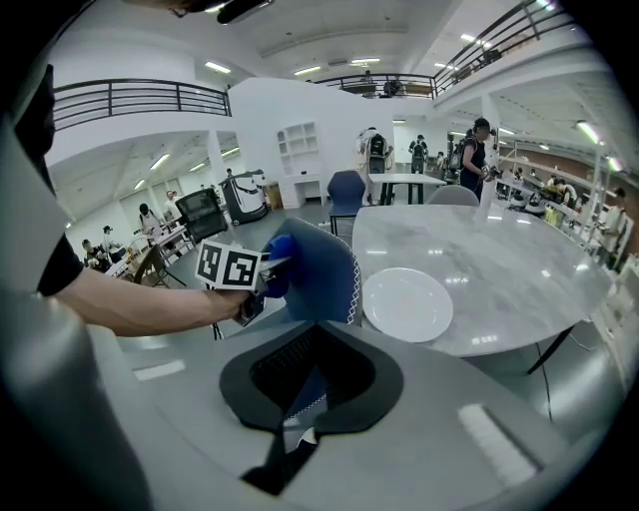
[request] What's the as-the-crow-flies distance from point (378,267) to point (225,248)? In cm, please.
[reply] Approximately 28.2 cm
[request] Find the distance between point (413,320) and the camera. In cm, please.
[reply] Approximately 17.9 cm
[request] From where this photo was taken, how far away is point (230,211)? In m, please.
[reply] Approximately 2.891 m
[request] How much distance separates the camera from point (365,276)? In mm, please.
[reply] Approximately 287 mm
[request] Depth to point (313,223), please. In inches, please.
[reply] Approximately 96.3 in
